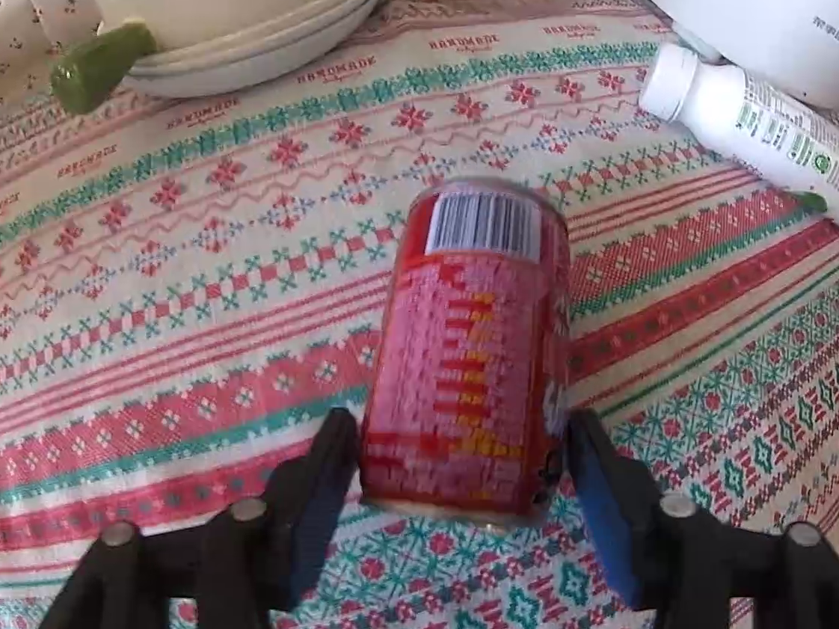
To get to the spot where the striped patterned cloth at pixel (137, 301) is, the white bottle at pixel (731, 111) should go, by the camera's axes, 26.9 centimetres left, 10.0 centimetres down and 4.7 centimetres back.
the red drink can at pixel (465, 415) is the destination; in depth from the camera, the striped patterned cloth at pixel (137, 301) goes closer
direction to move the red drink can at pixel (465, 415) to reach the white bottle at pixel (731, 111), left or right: right
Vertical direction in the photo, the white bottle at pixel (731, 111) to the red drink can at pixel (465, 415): down.
